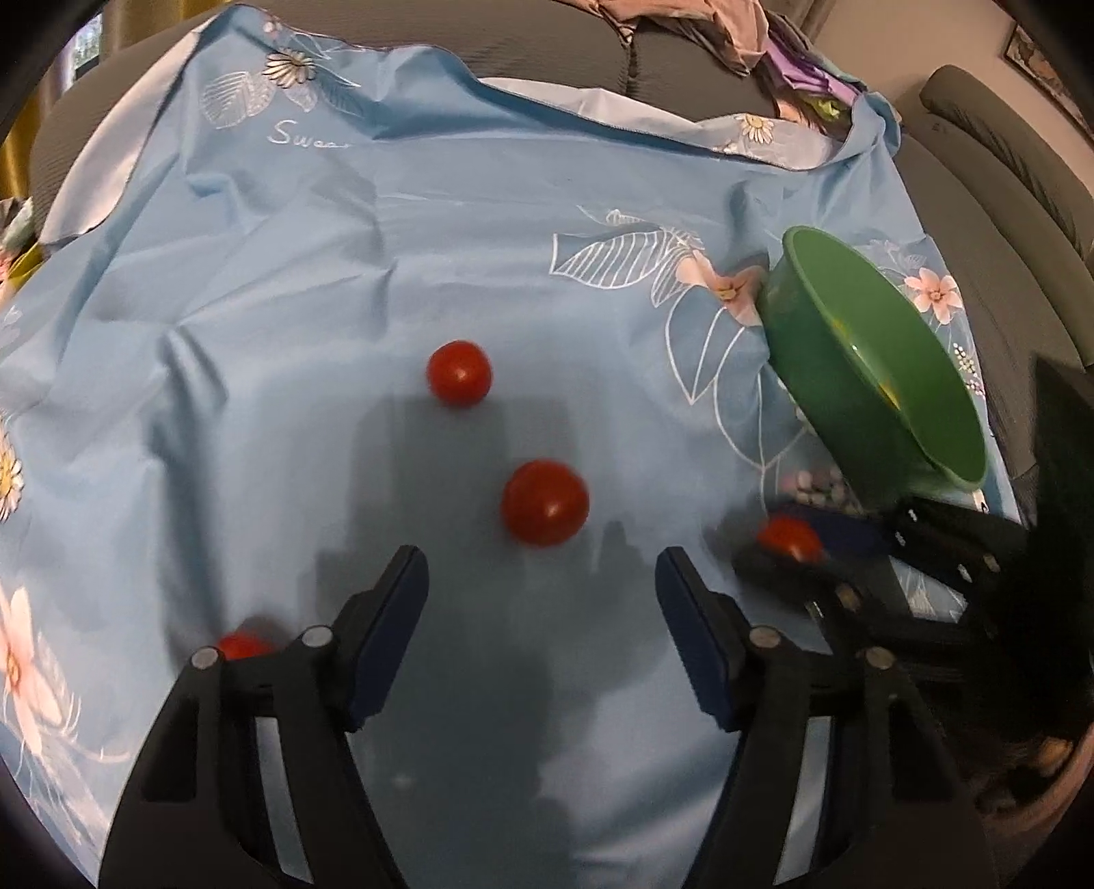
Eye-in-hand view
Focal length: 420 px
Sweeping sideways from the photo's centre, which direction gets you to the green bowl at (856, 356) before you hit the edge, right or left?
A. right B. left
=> A.
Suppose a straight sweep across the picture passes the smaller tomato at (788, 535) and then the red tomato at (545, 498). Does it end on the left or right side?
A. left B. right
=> A.
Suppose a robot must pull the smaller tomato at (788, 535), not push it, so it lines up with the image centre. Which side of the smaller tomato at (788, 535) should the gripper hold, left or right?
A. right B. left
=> B.
